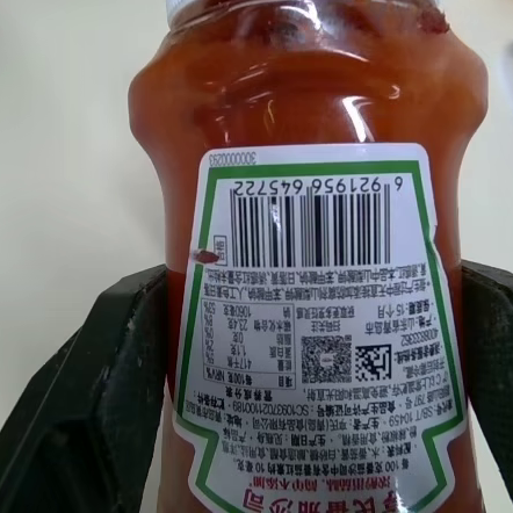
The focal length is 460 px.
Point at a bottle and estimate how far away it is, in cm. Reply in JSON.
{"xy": [309, 247], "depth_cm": 6.7}
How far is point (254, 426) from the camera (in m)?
0.070
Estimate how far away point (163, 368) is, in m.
0.084
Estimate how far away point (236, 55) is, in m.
0.068
